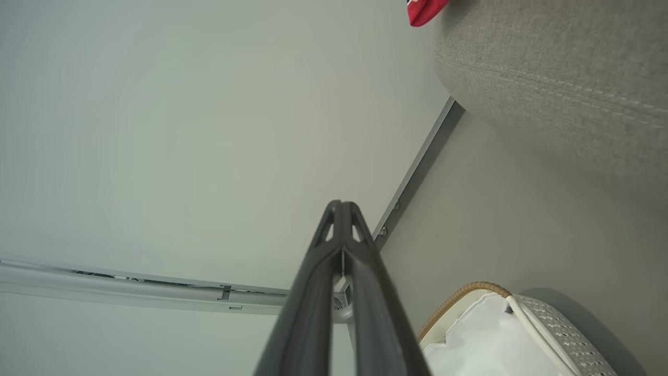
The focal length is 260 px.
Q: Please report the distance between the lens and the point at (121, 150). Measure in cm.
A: roughly 57.1 centimetres
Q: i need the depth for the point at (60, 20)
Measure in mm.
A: roughly 431 millimetres
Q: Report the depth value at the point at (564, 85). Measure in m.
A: roughly 0.162 metres
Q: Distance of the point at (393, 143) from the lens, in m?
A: roughly 0.687 metres
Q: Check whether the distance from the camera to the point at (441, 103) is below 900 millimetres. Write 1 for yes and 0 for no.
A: 1
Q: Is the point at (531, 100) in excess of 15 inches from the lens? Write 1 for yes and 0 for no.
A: 0
